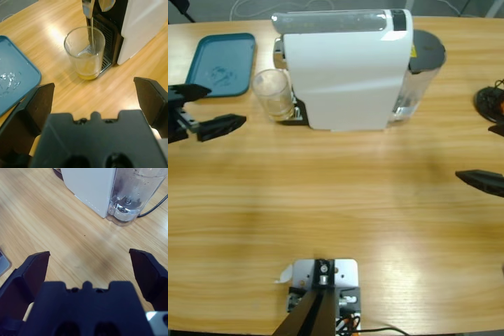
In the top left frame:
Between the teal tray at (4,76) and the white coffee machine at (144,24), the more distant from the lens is the teal tray.
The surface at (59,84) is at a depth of 28 cm.
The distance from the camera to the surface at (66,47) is 19 cm.
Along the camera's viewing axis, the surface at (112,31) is 19 cm out.
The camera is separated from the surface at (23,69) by 31 cm.
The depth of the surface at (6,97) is 28 cm.
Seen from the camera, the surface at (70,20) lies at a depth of 38 cm.
